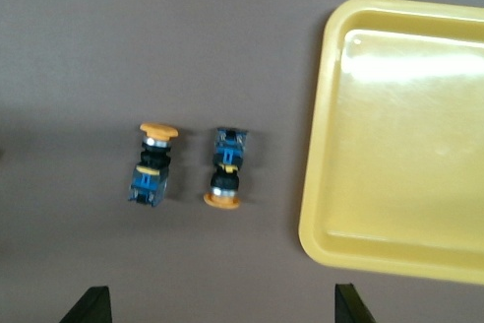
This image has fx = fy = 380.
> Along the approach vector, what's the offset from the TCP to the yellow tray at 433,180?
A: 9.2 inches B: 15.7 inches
A
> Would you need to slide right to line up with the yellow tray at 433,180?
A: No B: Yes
B
